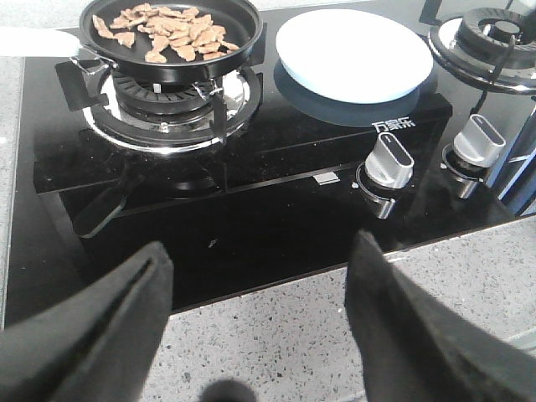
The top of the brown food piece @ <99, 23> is 83 mm above the work surface.
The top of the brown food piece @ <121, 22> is 69 mm above the work surface.
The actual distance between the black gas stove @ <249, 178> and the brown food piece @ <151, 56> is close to 143 mm.
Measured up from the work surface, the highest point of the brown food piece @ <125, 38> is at 70 mm.
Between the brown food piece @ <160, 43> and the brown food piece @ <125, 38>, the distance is 35 mm.
